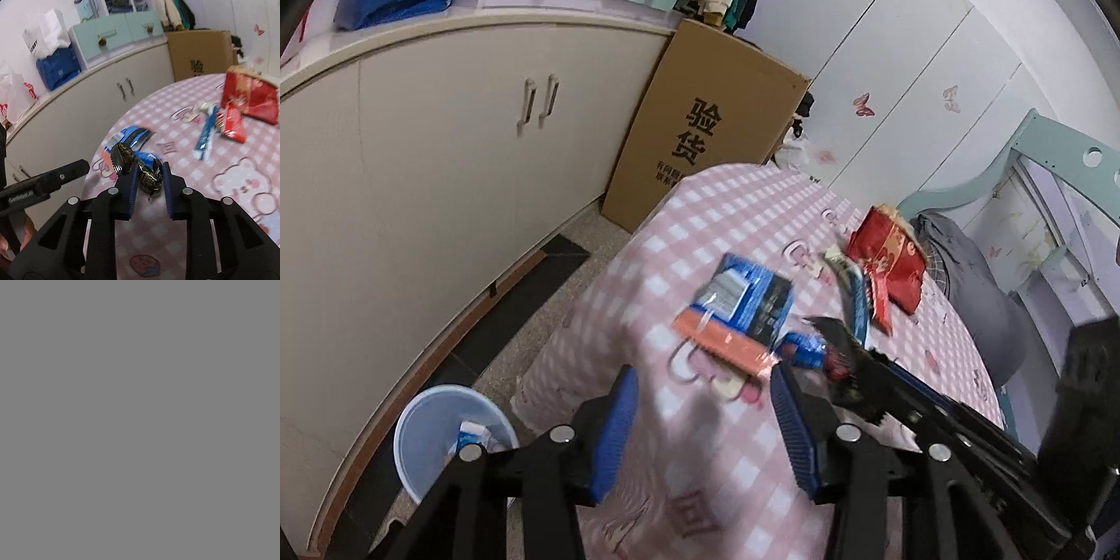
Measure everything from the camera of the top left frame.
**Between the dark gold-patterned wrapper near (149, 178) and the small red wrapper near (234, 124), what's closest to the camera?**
The dark gold-patterned wrapper

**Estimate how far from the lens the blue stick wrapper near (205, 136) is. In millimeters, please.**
159 millimeters

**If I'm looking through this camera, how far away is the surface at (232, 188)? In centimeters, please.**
11.2 centimeters

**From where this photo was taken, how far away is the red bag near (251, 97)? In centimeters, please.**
15.7 centimeters

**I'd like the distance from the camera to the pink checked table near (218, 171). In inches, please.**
5.2 inches

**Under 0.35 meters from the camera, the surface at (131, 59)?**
No

